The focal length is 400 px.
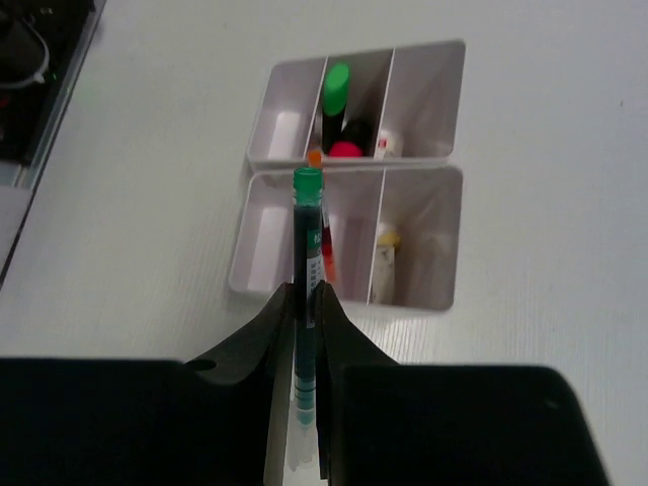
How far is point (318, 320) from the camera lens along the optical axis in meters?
0.11

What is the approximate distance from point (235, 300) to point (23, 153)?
9.77 inches

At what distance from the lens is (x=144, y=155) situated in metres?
0.39

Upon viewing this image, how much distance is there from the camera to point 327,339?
0.09 metres

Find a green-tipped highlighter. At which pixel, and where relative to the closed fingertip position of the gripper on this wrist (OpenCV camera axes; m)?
(337, 84), offset (0.016, -0.137, 0.141)

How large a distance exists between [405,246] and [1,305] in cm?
36.3

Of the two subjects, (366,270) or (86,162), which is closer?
(366,270)

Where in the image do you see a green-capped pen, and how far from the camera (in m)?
(308,263), 0.135 m

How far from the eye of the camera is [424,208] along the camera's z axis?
0.30m

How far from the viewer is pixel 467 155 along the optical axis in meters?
0.40

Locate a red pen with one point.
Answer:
(329, 261)

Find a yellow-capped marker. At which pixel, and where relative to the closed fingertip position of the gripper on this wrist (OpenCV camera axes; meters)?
(387, 253), offset (0.063, -0.012, 0.208)

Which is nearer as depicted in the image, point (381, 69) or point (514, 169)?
point (381, 69)

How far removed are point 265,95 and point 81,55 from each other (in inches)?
9.10

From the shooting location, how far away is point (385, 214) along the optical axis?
13.82 inches

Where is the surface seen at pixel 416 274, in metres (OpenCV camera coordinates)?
(0.070, 0.019, 0.300)

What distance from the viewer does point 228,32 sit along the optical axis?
0.42 meters

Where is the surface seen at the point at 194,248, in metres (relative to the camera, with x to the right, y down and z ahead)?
(-0.120, 0.000, 0.368)

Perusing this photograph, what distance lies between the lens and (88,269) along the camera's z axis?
1.179 ft

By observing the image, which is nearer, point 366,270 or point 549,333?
point 366,270

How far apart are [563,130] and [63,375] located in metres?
0.48
